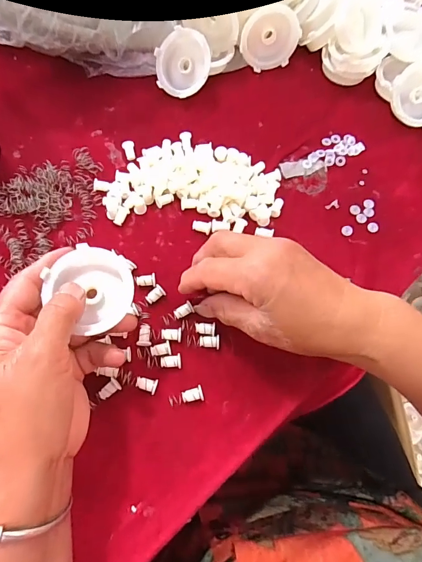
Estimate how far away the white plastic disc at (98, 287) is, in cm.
24.0
